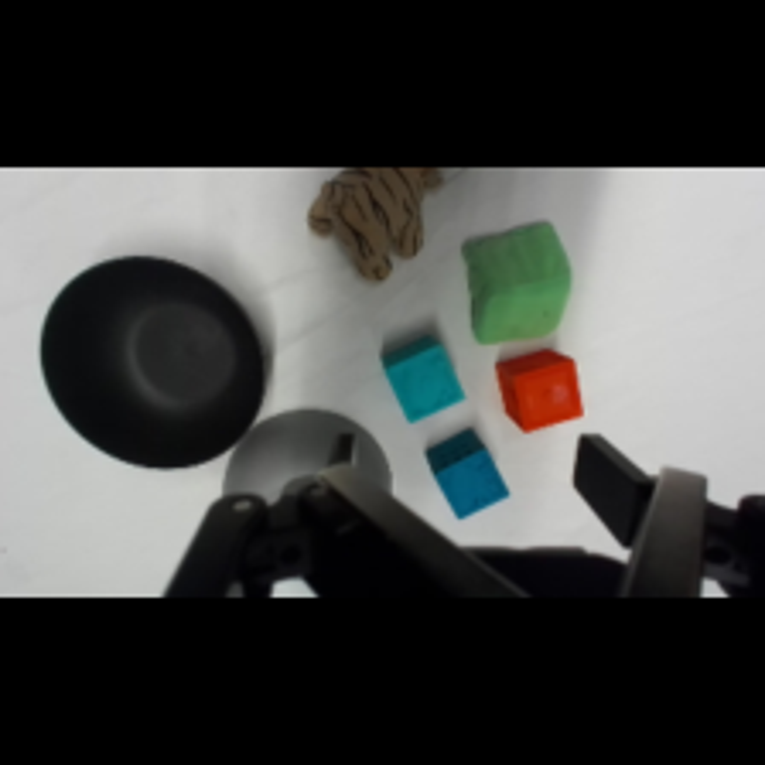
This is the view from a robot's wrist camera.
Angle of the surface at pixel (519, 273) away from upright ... 55°
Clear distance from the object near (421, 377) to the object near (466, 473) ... 4.7 centimeters
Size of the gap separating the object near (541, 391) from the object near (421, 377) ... 4.6 centimeters
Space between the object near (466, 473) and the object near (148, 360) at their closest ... 16.8 centimeters
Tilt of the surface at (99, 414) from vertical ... 23°
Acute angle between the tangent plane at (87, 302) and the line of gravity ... 24°
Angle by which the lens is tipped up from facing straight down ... 14°
